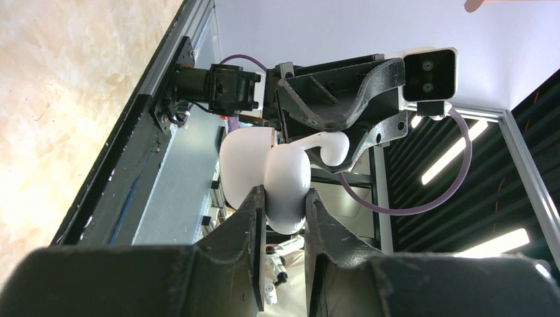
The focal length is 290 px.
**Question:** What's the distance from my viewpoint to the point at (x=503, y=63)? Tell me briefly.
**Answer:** Roughly 77.8 cm from the viewpoint.

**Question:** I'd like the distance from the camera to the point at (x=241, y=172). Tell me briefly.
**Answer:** The point at (x=241, y=172) sits about 15.0 cm away.

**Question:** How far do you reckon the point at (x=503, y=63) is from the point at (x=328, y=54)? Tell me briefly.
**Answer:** About 48.1 cm, straight-line.

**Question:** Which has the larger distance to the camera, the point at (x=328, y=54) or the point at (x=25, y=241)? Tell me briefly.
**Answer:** The point at (x=328, y=54), I'd say.

